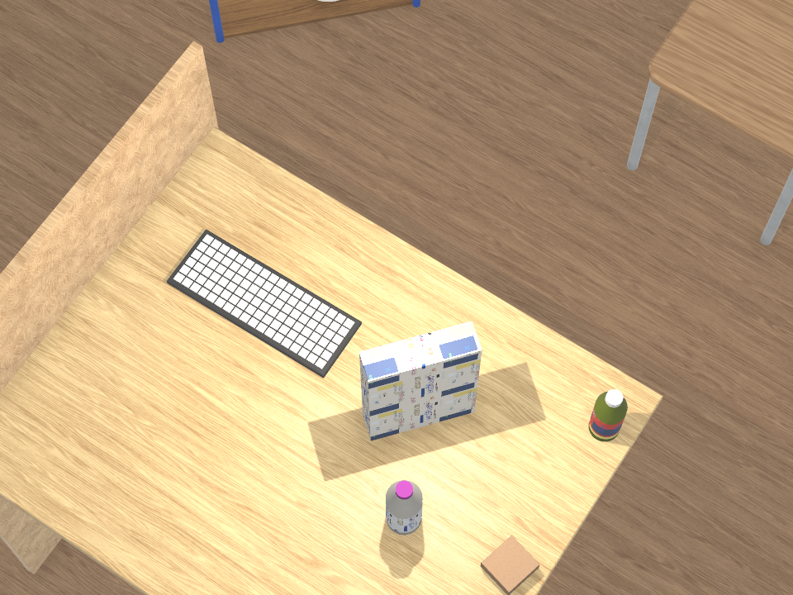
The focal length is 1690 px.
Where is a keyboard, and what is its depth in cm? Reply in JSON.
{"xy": [264, 303], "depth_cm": 318.4}
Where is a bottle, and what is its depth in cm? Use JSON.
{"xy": [404, 507], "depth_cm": 290.0}
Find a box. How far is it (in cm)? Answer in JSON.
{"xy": [420, 380], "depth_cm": 287.6}
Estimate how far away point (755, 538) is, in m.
3.874
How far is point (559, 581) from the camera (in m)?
3.834
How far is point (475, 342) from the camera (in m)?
2.835
